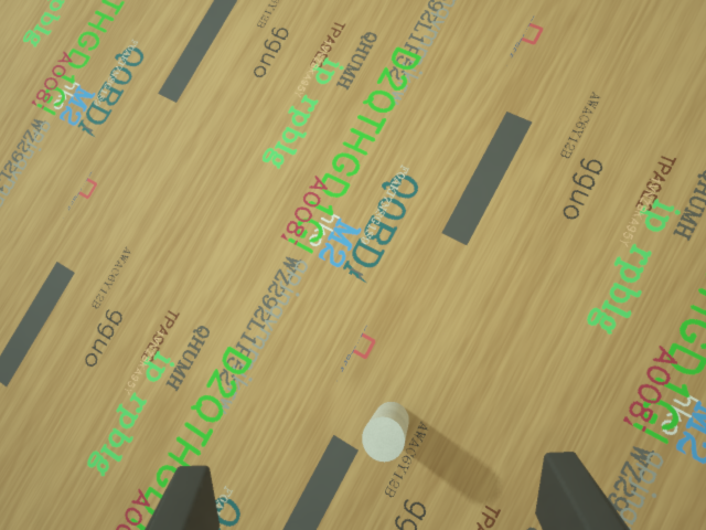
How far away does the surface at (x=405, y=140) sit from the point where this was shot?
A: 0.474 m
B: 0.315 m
B
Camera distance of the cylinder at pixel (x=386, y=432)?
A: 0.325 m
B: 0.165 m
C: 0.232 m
C
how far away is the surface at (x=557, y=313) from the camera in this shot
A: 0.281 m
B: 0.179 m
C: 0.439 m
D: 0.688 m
A
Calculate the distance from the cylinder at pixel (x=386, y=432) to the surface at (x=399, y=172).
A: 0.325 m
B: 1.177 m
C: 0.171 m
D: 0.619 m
C
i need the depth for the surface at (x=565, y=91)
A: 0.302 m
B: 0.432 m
A
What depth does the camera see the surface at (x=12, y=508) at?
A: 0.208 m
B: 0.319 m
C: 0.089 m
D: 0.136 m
B
